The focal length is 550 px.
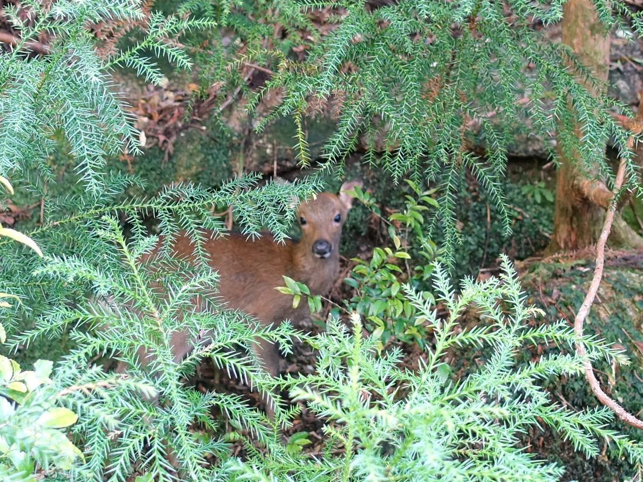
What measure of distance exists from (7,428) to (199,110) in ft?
13.6

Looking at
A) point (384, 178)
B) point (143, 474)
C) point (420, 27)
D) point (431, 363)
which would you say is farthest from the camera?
point (384, 178)

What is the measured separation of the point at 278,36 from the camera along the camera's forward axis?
5148mm

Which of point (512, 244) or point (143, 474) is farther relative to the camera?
point (512, 244)

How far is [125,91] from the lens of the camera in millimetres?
5051

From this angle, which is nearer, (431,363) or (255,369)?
(431,363)

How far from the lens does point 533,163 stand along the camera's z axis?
5305 mm

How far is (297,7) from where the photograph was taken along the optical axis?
306cm

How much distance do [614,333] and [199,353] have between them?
268 cm

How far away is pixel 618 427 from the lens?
3.04 m

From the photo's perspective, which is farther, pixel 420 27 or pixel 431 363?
pixel 420 27

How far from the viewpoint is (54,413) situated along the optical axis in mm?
1377

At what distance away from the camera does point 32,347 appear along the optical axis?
457cm

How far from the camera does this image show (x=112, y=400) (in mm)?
1777

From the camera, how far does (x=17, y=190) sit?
15.0 ft

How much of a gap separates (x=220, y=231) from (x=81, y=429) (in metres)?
1.44

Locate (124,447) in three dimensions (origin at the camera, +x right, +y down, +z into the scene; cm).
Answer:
(-64, 67, 177)

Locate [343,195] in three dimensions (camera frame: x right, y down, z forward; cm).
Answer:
(20, -41, 491)

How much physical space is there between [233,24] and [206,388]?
9.71 feet

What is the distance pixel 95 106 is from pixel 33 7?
460 millimetres

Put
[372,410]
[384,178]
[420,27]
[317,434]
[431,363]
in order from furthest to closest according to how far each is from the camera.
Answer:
[384,178], [317,434], [420,27], [431,363], [372,410]

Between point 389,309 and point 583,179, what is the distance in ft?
5.46

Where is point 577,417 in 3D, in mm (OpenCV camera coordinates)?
(886, 610, 1896)
